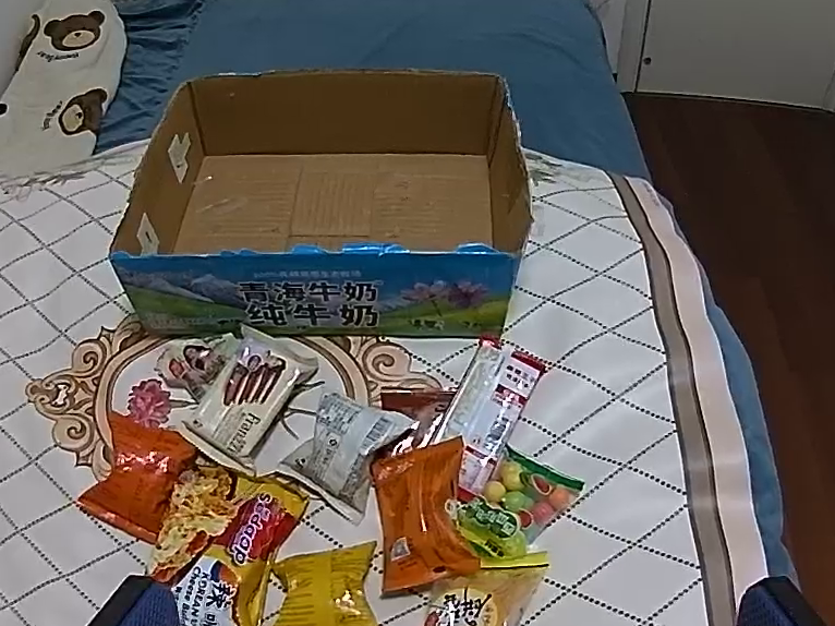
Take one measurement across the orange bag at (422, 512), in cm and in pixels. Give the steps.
True span: about 10.2 cm
Opposite edges: (413, 449), (432, 581)
Span in pixels = sqrt((432 - 413)^2 + (581 - 449)^2) = 133 px
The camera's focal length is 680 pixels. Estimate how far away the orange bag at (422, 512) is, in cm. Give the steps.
Depth = focal length * true span / span in pixels = 680 * 10.2 / 133 = 52.2 cm
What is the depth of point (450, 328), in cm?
56.6
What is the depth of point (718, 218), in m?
1.674
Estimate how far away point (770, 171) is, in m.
1.792
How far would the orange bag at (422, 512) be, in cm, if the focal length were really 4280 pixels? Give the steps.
Depth = focal length * true span / span in pixels = 4280 * 10.2 / 133 = 328.2 cm
